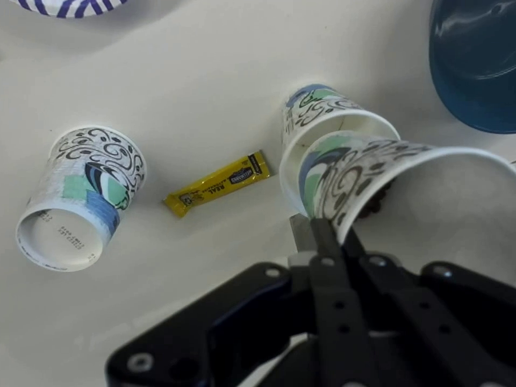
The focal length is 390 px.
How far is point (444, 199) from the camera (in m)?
0.184
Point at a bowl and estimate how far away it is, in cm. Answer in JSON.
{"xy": [515, 52], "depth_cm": 35.8}
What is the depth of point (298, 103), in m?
0.313
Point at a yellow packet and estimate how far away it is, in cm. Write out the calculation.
Location: (248, 171)
Edge pixels: (169, 207), (265, 162)
Size in the image = √((265 − 169)² + (207 − 162)²) = 106 px
Actual size ≈ 10.9 cm
Distance = focal length × actual size ÷ size in the image = 390 × 10.9 ÷ 106 = 40.1 cm
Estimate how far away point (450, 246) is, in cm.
18.3
